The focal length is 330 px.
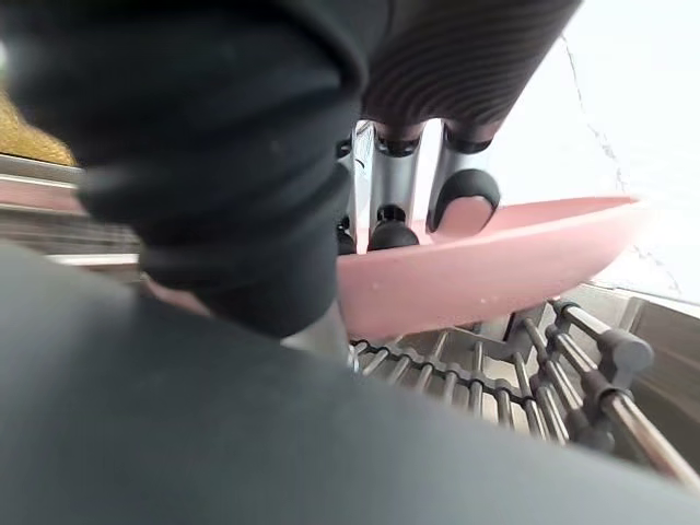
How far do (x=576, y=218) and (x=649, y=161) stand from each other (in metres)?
0.416

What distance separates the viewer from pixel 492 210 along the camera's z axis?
11.1 cm

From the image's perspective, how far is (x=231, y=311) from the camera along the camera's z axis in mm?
66

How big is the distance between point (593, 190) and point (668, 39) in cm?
17.9

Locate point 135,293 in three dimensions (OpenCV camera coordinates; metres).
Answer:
(-0.045, 0.004, 0.072)

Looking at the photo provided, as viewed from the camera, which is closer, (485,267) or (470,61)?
(470,61)

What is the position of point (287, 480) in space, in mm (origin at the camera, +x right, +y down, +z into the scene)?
(-6, 22, 36)

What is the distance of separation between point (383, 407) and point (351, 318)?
0.042 metres

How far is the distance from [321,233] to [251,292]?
0.017 meters

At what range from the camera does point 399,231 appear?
0.113 m

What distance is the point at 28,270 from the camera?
0.258 ft

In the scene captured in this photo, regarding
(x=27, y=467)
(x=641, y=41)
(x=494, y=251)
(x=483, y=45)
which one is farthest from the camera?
(x=641, y=41)

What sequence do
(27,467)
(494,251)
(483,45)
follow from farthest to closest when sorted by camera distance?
(494,251), (483,45), (27,467)

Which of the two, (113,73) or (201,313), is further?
(201,313)

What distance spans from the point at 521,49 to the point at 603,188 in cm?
42.3

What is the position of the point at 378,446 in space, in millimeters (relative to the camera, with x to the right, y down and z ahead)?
(5, 23, 44)

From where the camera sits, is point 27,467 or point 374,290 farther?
point 374,290

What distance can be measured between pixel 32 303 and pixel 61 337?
1.8 centimetres

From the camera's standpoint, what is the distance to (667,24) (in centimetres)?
35.3

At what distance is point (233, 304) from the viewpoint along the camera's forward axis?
0.213 ft

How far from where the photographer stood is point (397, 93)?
0.249ft

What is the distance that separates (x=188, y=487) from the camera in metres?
0.035

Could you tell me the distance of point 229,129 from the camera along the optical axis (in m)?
0.045
